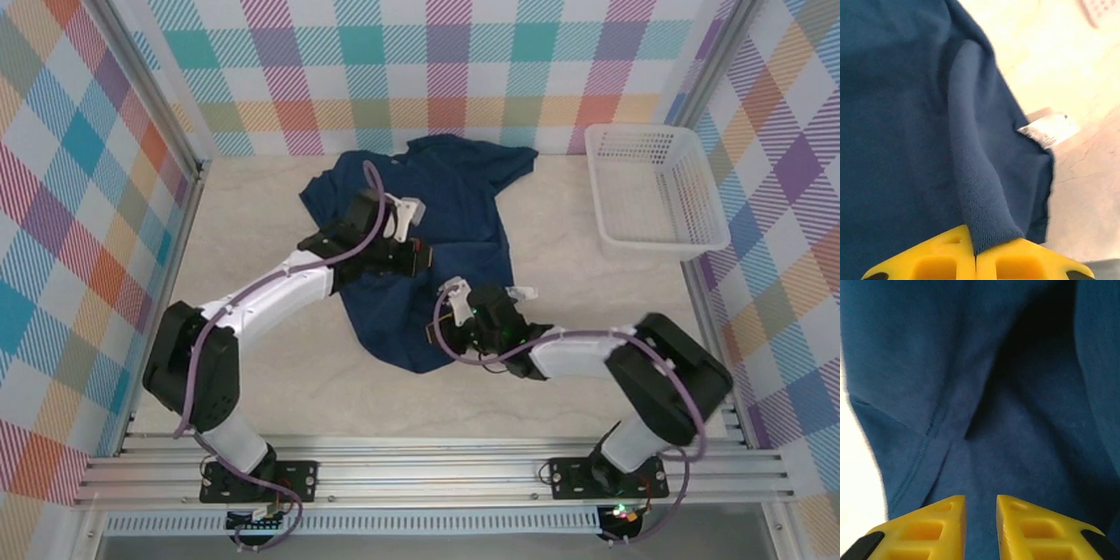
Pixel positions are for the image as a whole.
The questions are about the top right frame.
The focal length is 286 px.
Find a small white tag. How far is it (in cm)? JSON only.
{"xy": [1047, 129], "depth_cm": 30.9}
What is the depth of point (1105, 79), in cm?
40.6
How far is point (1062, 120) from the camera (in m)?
0.34
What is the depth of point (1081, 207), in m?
0.32
